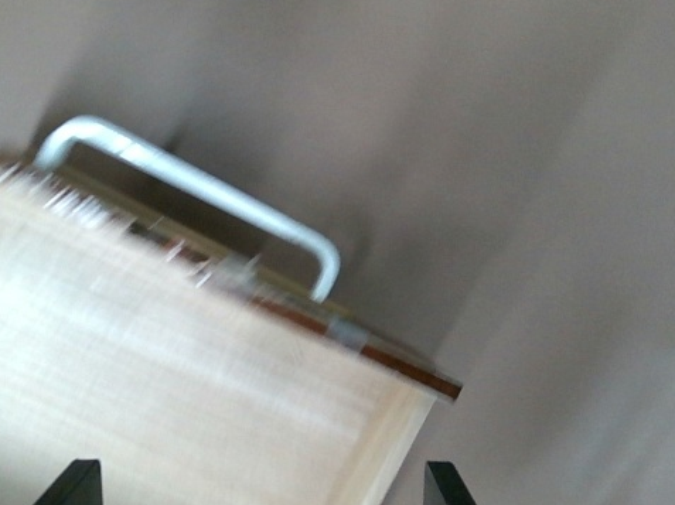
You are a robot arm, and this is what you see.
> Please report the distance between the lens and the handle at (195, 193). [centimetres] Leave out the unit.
41.7
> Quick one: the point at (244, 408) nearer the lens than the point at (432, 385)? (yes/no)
No.
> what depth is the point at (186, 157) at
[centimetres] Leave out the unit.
41.2
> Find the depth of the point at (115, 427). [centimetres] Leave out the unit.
40.1
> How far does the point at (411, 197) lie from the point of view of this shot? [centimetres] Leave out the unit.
44.0
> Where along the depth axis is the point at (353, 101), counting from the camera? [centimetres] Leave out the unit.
42.3
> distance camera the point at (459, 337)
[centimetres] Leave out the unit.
46.3
